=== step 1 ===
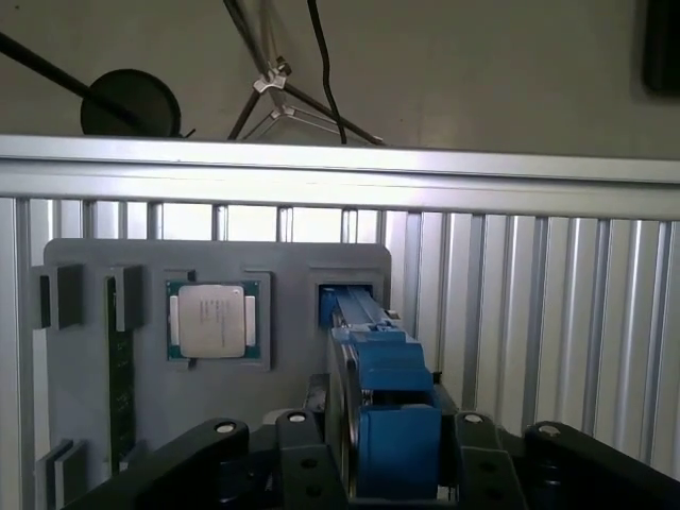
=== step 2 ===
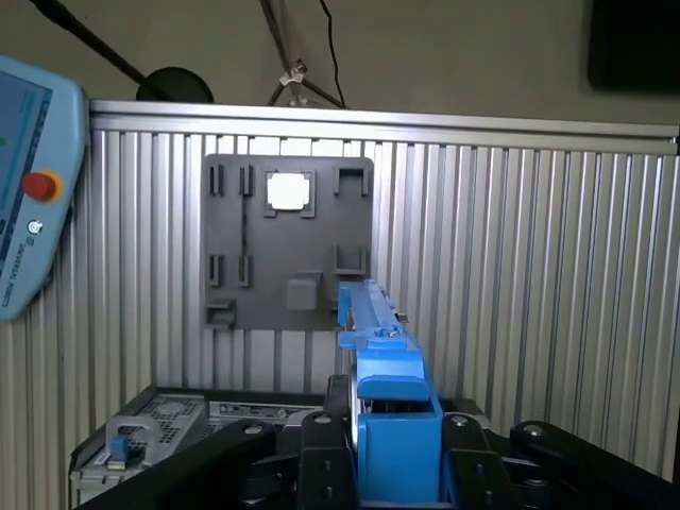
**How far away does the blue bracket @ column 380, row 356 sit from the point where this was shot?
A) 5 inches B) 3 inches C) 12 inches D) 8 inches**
A

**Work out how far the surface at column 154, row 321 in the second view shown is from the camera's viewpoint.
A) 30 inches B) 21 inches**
B

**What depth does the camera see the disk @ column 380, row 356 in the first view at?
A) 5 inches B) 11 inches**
A

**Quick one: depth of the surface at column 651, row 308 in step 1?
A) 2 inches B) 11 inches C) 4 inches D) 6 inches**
B

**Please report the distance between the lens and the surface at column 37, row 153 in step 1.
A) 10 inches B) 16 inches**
A

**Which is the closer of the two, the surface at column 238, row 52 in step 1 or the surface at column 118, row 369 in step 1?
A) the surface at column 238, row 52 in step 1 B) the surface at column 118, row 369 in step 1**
B

